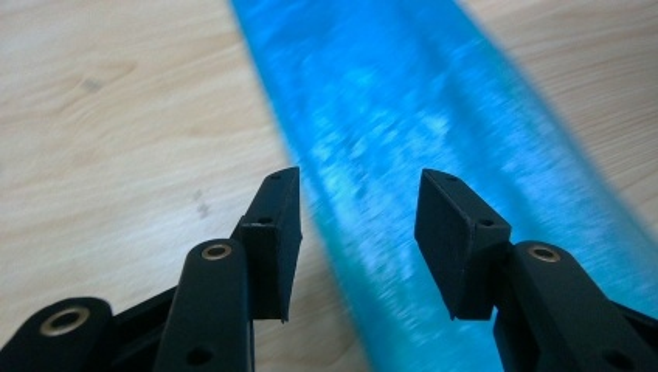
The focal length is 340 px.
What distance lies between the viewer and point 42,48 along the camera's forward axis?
0.562 ft

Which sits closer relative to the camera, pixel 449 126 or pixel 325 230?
pixel 325 230

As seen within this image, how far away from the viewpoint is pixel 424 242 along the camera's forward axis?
0.101m

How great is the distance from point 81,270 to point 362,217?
4.32 inches

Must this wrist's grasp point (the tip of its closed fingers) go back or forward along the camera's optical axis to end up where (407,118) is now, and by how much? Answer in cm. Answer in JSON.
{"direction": "forward", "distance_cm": 4.4}

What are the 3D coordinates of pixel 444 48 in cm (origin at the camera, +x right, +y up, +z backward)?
(6.1, 7.3, -17.7)

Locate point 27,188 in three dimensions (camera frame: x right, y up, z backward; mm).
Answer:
(-126, -1, -140)

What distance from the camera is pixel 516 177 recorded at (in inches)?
5.76

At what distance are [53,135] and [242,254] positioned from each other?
138 mm

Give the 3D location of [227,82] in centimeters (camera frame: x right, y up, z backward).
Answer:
(-5.0, 5.1, -16.5)

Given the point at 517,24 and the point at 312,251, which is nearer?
the point at 312,251

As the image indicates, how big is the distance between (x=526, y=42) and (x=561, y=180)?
83 millimetres

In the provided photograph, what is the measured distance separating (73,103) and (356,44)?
141 millimetres

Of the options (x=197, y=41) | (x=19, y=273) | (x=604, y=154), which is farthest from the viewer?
(x=197, y=41)

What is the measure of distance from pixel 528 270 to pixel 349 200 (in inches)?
3.24

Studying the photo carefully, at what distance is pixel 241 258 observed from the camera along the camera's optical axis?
69 millimetres

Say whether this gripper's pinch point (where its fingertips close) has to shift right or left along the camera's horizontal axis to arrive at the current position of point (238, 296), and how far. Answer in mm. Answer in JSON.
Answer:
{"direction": "left", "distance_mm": 25}

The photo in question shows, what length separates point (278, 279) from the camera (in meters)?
0.077

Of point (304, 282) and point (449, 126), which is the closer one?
point (304, 282)

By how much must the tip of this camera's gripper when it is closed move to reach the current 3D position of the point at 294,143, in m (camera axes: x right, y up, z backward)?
(-0.025, 0.027, -0.038)

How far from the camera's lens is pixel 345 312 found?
123 millimetres

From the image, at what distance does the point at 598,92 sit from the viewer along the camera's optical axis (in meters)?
0.168

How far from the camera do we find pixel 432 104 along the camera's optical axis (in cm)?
16.1

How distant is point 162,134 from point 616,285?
198 millimetres

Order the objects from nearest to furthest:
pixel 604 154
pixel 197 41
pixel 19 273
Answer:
pixel 19 273 < pixel 604 154 < pixel 197 41

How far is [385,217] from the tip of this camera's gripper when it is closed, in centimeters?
2.8

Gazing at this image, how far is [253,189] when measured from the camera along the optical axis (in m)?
0.142
